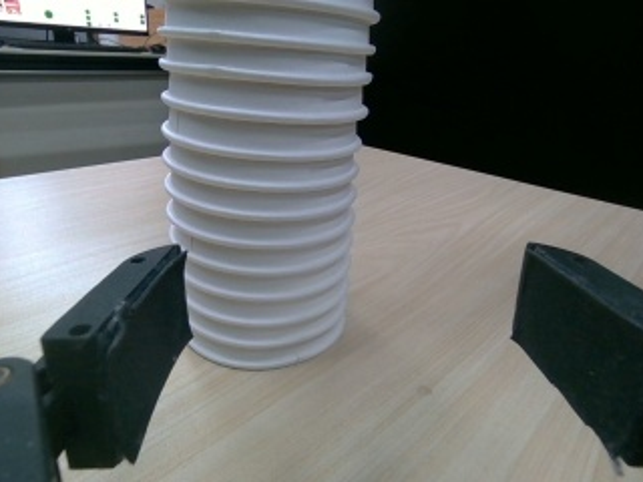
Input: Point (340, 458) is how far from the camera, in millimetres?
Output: Approx. 157 mm.
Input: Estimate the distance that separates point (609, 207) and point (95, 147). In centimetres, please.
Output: Approx. 155.9 cm.
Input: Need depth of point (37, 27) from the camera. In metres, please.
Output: Approx. 1.574 m.
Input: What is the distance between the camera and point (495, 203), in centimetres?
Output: Approx. 44.4 cm.
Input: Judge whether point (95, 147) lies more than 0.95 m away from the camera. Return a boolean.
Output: True
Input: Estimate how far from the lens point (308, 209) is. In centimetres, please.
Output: Approx. 17.6 cm.
